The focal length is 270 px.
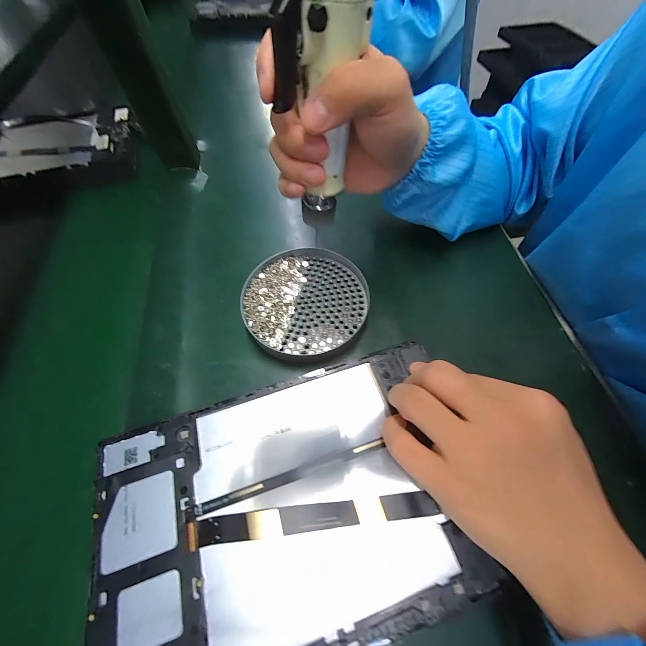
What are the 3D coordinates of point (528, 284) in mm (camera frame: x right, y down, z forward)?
(207, -38, 276)

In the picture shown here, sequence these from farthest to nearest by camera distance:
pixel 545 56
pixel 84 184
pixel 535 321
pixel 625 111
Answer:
pixel 545 56
pixel 84 184
pixel 535 321
pixel 625 111

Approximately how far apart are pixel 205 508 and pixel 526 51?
76.95 inches

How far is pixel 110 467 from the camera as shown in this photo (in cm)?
17.7

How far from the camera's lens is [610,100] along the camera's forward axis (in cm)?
19.7

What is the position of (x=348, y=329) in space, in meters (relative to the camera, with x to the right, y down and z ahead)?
(0.022, 0.005, 0.243)

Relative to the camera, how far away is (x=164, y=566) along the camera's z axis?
0.154m

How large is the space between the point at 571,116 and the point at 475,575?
324 millimetres

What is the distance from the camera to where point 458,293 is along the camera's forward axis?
11.73 inches

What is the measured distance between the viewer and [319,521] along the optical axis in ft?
0.535

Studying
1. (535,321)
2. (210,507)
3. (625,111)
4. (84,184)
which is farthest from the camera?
(84,184)

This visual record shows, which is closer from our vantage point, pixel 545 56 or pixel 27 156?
pixel 27 156

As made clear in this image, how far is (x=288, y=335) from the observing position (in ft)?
0.788

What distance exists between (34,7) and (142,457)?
197.3 centimetres

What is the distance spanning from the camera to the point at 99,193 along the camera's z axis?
34.9 cm

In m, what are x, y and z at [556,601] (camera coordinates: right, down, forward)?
(0.101, 0.120, 0.118)

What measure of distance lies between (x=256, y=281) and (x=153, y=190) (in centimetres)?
21.7

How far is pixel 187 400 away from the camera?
0.220 metres

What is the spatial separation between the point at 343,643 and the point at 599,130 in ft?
1.215

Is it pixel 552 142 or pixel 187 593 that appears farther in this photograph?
pixel 552 142

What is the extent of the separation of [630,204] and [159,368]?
1.187ft

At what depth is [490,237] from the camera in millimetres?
290

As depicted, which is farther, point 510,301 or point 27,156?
point 27,156
